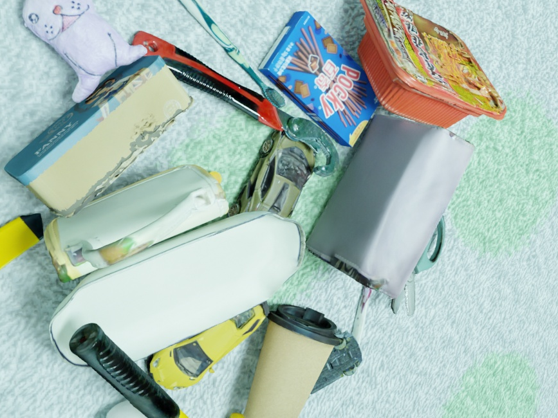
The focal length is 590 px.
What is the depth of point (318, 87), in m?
0.696
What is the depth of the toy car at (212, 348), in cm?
67.9
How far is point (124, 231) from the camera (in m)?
0.506
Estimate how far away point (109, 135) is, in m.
0.521
